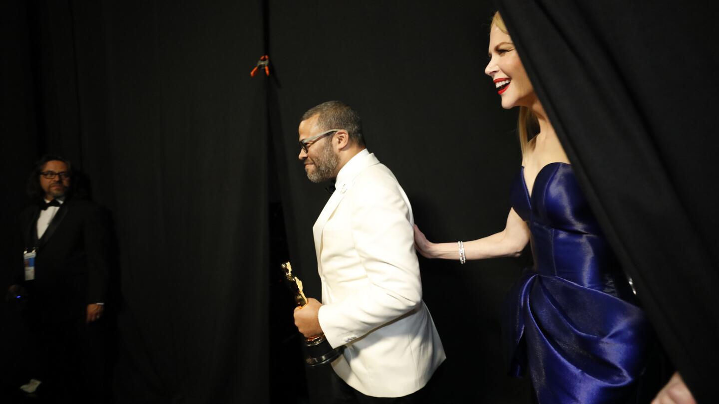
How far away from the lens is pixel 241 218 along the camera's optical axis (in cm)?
241

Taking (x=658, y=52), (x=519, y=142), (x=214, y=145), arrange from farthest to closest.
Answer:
(x=214, y=145) → (x=519, y=142) → (x=658, y=52)

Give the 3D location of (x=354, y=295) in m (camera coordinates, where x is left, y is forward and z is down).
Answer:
(0.02, 1.25, 0.31)

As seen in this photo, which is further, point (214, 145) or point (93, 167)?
point (93, 167)

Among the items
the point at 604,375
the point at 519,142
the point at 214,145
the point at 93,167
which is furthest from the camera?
the point at 93,167

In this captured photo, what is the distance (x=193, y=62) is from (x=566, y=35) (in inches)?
98.7

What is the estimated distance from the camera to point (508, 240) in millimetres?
1449

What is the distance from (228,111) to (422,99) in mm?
1232

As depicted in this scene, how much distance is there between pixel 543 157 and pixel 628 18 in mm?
630

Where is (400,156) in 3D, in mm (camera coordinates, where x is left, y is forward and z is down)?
(-225, 2090, -249)

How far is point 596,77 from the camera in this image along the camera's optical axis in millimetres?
572

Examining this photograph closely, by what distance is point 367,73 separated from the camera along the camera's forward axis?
2.11 m

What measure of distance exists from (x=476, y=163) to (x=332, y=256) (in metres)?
1.04

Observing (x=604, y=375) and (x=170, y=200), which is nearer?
(x=604, y=375)

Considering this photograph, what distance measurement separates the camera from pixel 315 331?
1236mm

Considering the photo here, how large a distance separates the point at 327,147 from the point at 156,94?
1.87m

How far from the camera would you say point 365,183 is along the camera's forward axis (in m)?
1.31

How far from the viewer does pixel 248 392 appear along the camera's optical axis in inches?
95.5

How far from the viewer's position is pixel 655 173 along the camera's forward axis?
539 millimetres

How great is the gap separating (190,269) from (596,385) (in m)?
2.47

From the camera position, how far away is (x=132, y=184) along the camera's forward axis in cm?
289

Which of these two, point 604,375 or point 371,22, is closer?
point 604,375

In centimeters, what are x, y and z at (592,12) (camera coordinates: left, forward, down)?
(-36, 58, -29)
